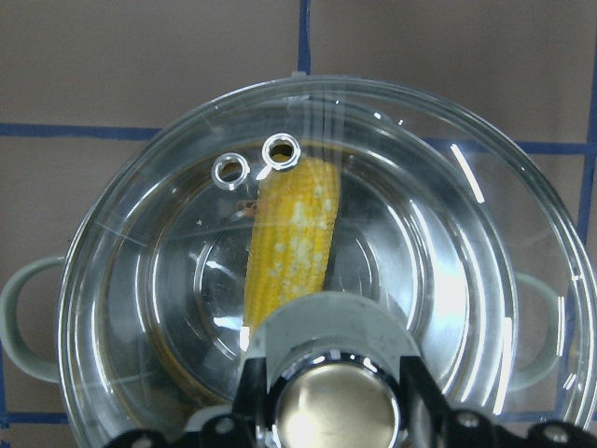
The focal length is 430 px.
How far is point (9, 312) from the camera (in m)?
0.229
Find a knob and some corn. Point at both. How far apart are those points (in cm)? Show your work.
Knob: pixel (336, 410), depth: about 13.7 cm
Corn: pixel (293, 243), depth: about 25.8 cm
Offset in the image plane: about 5.0 cm
Depth offset = 25.8 - 13.7 = 12.1 cm
Straight-line distance = sqrt(offset in the image plane^2 + depth offset^2) = sqrt(5.0^2 + 12.1^2) = 13.1 cm
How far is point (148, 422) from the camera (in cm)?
22.6
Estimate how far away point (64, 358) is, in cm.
19.9
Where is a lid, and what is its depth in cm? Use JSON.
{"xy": [458, 243], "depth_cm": 24.2}
